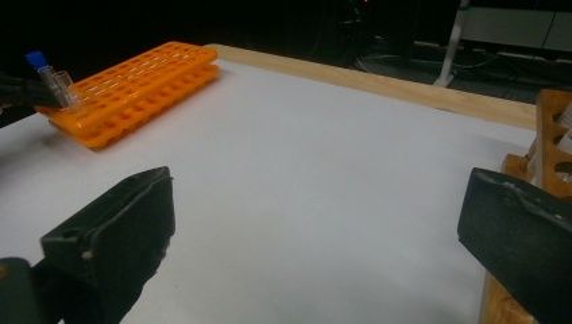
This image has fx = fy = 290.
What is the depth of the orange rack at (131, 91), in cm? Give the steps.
Actual size ≈ 24.1 cm
Edges: (64, 131), (202, 47)
Apparent size = √((202 - 64)² + (131 - 47)²) = 162 px
Distance from the camera = focal length × actual size / apparent size = 290 × 24.1 / 162 = 43.1 cm
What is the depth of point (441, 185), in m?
0.282
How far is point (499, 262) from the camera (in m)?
0.073
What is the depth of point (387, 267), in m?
0.226
